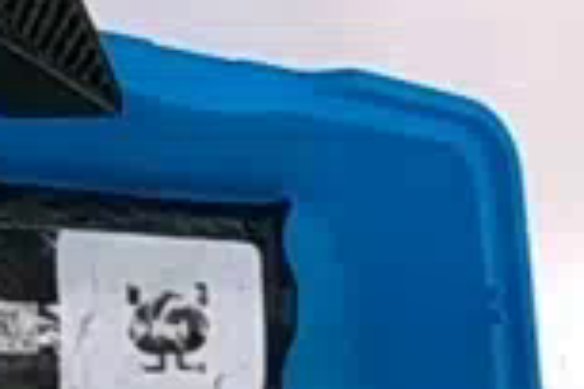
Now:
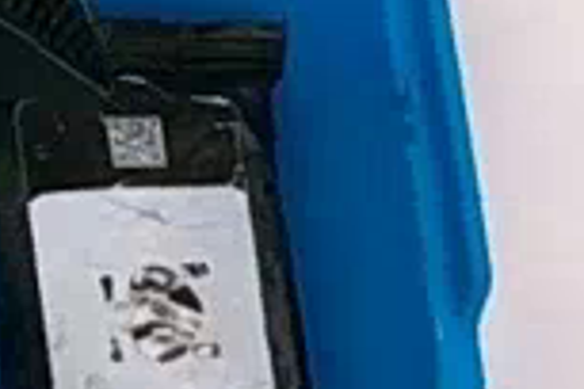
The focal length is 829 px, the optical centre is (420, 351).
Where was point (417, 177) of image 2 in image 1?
[497, 347]
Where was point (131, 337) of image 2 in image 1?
moved
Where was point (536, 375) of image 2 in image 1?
out of view
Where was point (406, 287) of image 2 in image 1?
out of view
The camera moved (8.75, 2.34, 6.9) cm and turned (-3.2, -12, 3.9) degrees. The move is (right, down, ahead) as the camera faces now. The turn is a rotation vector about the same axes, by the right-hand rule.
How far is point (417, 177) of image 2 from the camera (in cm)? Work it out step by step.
Same point in image 1: (497, 347)
Lens distortion: small
Without the rotation = (497, 347) rotated by (3.2, 12, -3.9) degrees = (676, 288)
Parallax in x = 676 − 417 = 259 px
Pixels from centre = 676 − 420 = 256 px
Depth = (focal length × move right − pixels from centre × move ahead) ÷ parallax = (829 × 8.75 − 256 × 6.9) ÷ 259 = (7253.75 − 1766.4) ÷ 259 = 5487.35 ÷ 259 = 21.2 cm
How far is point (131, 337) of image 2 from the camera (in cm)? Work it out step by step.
Same point in image 1: it moved, so can't triangulate
Depth ≈ 23.7 cm
